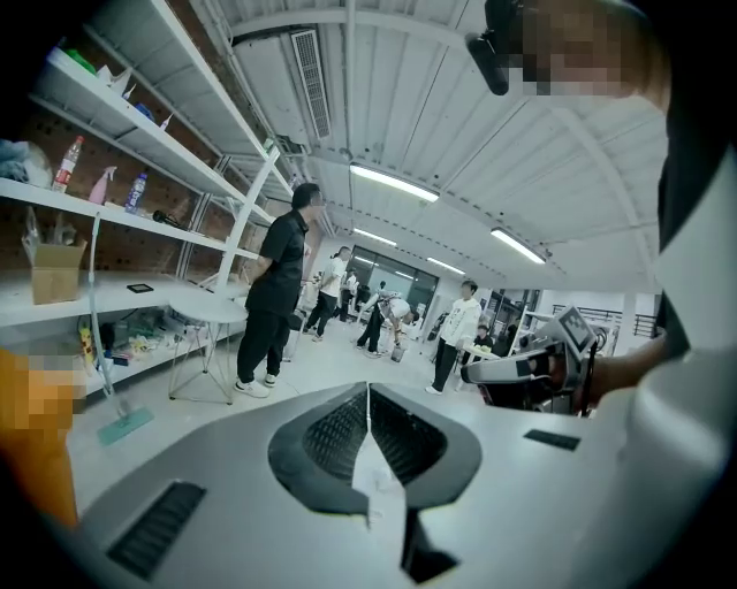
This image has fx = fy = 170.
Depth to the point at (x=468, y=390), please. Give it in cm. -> 267.7 centimetres
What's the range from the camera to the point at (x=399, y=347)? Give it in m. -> 3.165 metres
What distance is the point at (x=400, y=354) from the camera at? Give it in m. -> 3.154 metres
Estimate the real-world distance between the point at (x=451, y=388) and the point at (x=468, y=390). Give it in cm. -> 40.8 centimetres
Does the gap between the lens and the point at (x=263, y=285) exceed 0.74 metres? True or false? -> true
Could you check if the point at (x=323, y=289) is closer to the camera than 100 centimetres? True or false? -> false
